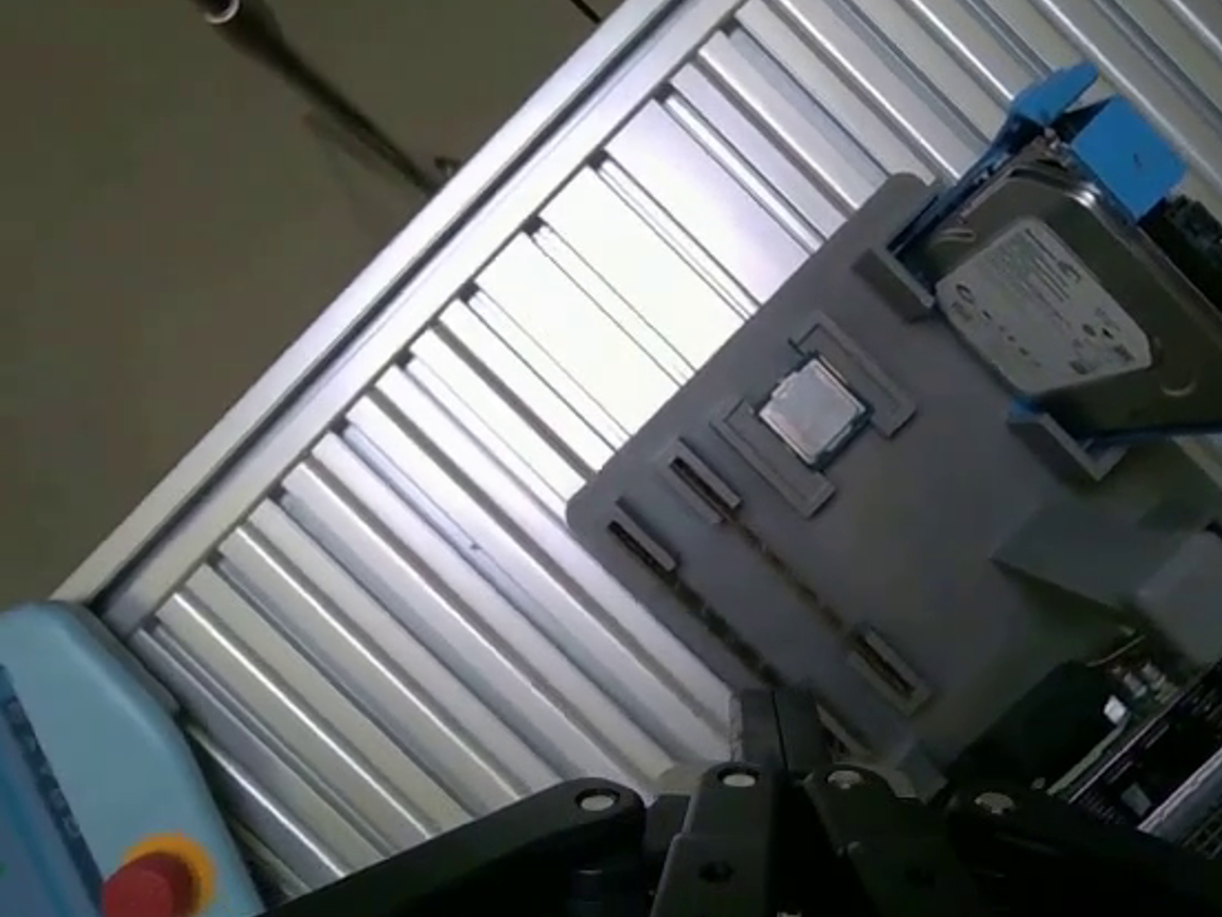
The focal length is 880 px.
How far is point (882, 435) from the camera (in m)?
0.365
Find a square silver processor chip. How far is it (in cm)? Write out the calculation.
Pixel: (813, 413)
Opposite edges: (781, 380), (842, 442)
Size in pixels = √((842 - 781)² + (442 - 380)²) = 87 px
True size ≈ 3.5 cm
Depth = focal length × true size / size in pixels = 880 × 3.5 / 87 = 35.4 cm
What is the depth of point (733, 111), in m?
0.369
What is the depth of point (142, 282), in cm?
108.0
